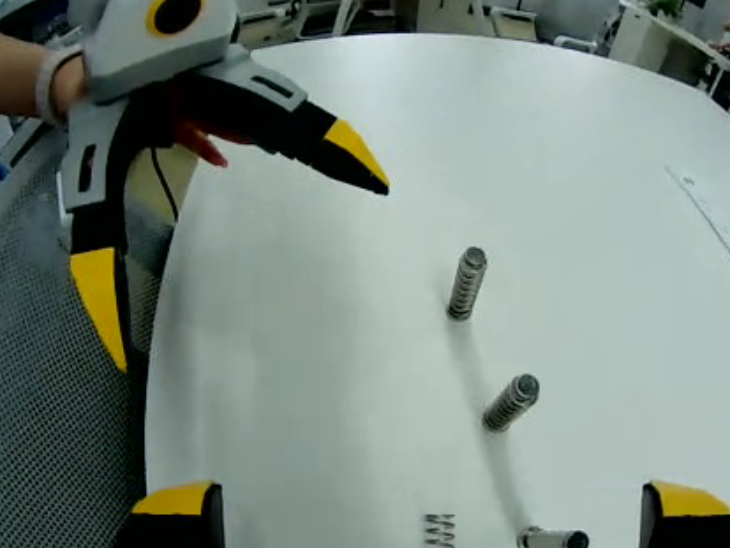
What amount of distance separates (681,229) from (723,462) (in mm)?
251

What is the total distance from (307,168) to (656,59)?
12.830 ft

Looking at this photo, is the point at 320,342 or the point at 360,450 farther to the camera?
the point at 320,342

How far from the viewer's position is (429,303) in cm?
24.9

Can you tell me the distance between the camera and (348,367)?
22.4 cm

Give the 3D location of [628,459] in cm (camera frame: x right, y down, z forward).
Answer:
(16.2, 11.5, 16.8)

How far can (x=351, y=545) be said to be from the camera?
15.9 cm

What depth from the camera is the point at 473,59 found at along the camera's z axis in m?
0.538

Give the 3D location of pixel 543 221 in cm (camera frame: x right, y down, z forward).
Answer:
(15.3, -4.9, 29.4)

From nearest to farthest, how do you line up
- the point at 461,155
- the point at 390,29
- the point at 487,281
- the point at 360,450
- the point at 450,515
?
the point at 450,515
the point at 360,450
the point at 487,281
the point at 461,155
the point at 390,29

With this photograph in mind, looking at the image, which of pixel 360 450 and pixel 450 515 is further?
pixel 360 450

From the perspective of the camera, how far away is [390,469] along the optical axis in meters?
0.184

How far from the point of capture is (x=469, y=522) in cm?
16.1

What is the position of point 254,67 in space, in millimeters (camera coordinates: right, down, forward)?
(-68, -120, 186)

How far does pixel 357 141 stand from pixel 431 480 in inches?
7.55

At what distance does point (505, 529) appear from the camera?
15.6cm

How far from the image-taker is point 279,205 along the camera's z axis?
31.9 cm

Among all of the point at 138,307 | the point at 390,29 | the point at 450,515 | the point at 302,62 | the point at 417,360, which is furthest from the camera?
the point at 390,29

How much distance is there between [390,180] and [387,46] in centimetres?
40.5

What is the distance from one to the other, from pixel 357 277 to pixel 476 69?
0.443 m

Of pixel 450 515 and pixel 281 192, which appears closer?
pixel 450 515

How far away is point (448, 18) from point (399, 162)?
245.9 centimetres

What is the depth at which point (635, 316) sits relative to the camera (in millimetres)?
231
